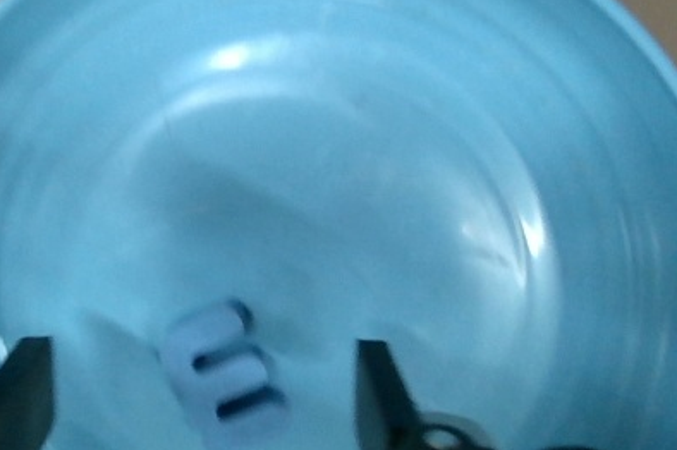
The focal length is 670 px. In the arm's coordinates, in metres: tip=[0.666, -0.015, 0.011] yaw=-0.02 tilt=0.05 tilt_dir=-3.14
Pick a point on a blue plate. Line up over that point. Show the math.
Blue plate: at (339, 105)
Where the gripper would land: (205, 377)
Error right in the image ≈ 0.035 m
Error up in the image ≈ 0.070 m
Image right, in the arm's axes = (cos(yaw), sin(yaw)) = (cos(-0.02), sin(-0.02)) = (1.000, -0.020)
Image up, in the arm's axes = (-sin(yaw), cos(yaw)) = (0.020, 1.000)
Move = error right · image right + error up · image up = 0.035 · (1.000, -0.020) + 0.070 · (0.020, 1.000) = (0.036, 0.069) m
Target = tip + move = (0.666, -0.015) + (0.036, 0.069) = (0.702, 0.054) m
Distance to move = √(0.036² + 0.069²) = 0.078 m
Lined up already (within 0.02 m)? 0.078 ≥ 0.02, so no
